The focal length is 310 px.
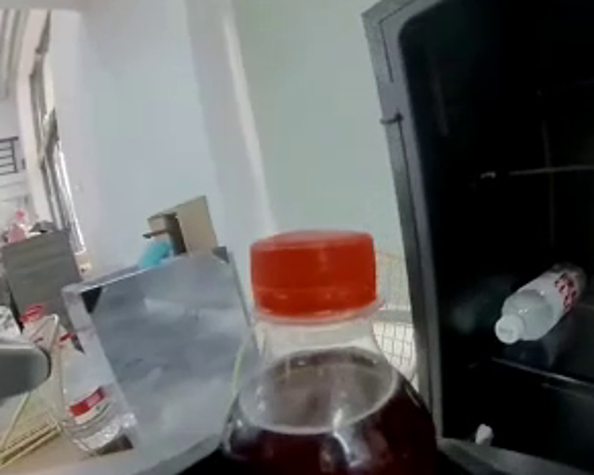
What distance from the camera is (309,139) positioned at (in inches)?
42.80

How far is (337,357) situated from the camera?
0.082 m

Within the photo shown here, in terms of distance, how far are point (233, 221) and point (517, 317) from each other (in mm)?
1005

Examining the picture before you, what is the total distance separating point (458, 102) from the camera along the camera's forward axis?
0.273 meters

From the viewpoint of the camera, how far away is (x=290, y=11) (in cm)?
100.6

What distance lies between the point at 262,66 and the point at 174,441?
4.503 feet

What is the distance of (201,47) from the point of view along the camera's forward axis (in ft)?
3.616

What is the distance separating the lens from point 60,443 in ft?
3.603

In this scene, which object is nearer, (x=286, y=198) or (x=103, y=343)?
(x=103, y=343)

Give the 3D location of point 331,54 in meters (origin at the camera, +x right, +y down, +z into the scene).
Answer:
(0.102, -0.598, 0.948)

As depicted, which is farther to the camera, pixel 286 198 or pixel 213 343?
pixel 286 198

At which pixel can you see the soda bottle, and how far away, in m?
(327,471), 0.068 m

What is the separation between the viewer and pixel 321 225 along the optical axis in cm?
113.9

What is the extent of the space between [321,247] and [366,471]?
0.209 feet

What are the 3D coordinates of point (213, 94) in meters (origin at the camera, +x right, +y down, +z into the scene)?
(-0.317, -0.543, 1.138)

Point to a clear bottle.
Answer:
(537, 306)

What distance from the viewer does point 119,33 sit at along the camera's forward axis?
4.733ft

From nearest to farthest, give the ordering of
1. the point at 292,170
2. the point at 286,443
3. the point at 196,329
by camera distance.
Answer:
the point at 286,443 < the point at 196,329 < the point at 292,170

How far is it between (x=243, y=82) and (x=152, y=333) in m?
1.005
